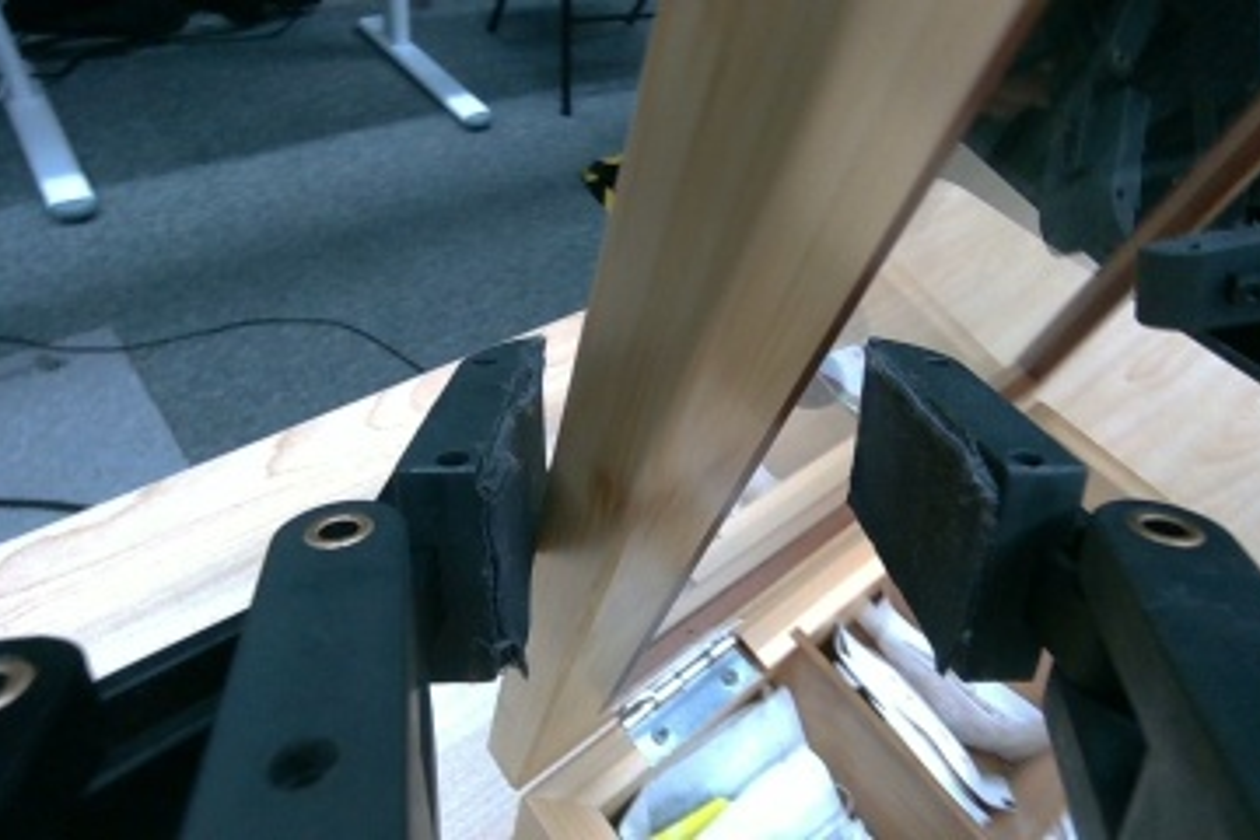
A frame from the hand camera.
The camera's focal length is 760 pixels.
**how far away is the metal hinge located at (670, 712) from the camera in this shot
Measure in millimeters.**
182 millimeters

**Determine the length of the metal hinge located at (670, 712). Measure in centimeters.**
3.6 centimeters

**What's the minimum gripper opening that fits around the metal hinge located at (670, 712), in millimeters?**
15 millimeters

